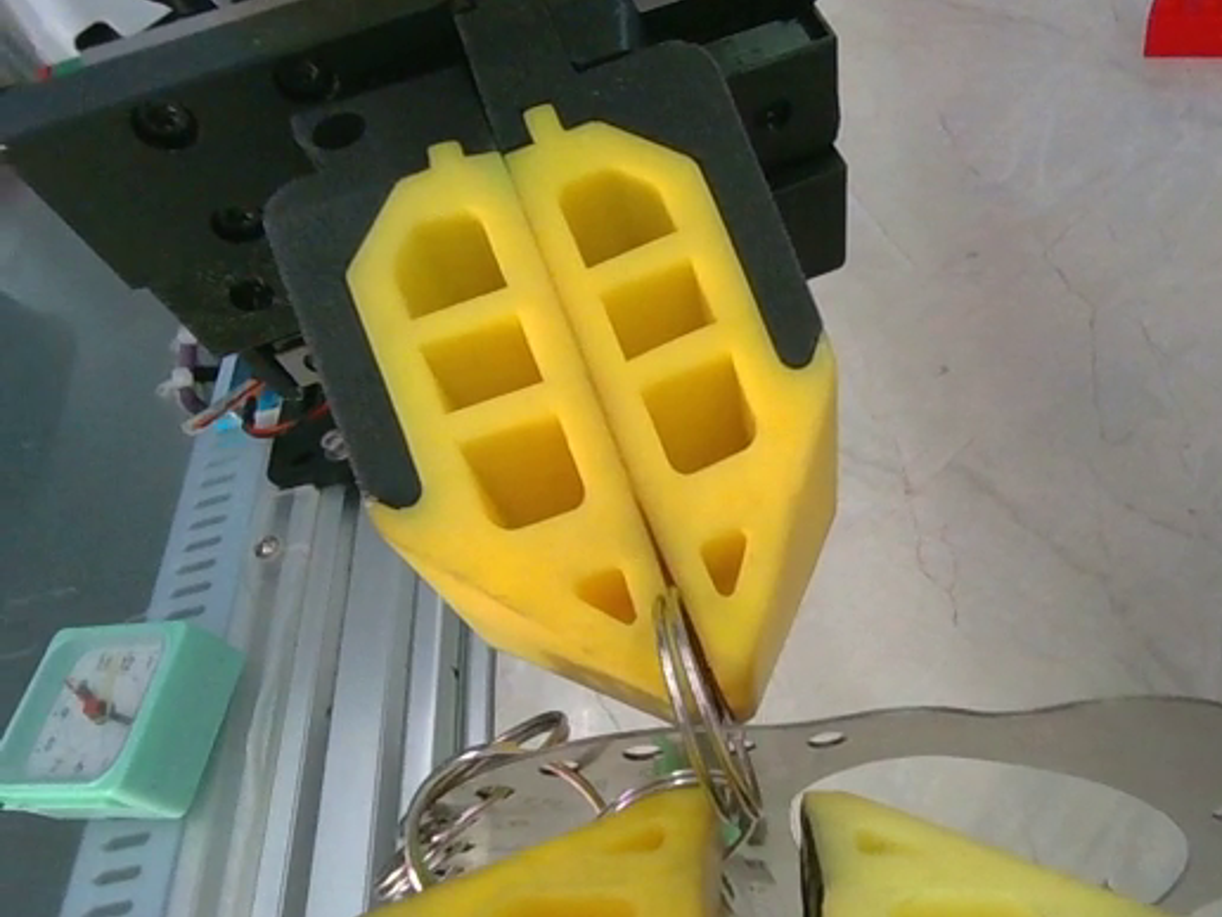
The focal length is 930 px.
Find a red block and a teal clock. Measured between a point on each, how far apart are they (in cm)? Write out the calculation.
Red block: pixel (1218, 13), depth ~ 39.4 cm
Teal clock: pixel (112, 728), depth ~ 30.6 cm
Gap across the image ~ 50.0 cm
Depth gap = 39.4 - 30.6 = 8.8 cm
Total distance = sqrt(gap across the image**2 + depth gap**2) = sqrt(50.0**2 + 8.8**2) = 50.8 cm
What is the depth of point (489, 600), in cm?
9.1
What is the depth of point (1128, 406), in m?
0.32
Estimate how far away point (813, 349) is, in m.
0.10
